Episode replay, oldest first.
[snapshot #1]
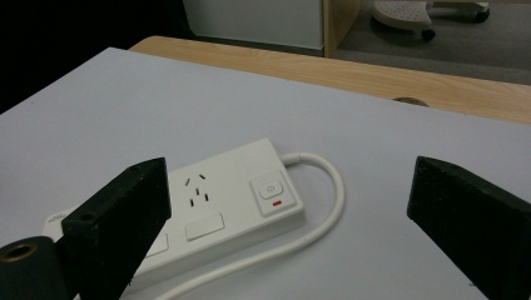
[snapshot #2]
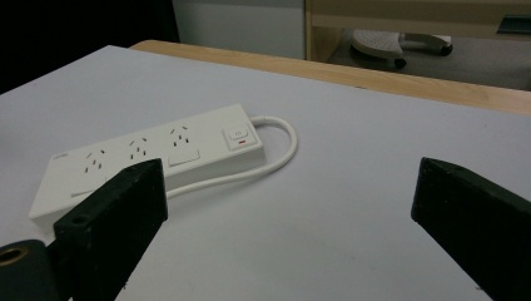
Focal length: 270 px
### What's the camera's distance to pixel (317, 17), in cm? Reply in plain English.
Its depth is about 138.0 cm.

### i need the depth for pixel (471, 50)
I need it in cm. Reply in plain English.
Estimated at 170.9 cm.

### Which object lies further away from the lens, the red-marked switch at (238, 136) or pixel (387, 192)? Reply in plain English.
I'd go with the red-marked switch at (238, 136).

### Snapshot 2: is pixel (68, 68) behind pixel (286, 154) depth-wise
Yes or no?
Yes.

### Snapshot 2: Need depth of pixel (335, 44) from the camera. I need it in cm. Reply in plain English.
185.6 cm or so.

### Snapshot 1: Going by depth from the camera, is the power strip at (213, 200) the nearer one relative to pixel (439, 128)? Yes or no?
Yes.

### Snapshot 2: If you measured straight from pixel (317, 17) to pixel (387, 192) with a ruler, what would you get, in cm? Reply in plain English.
Straight line: 135.6 cm.

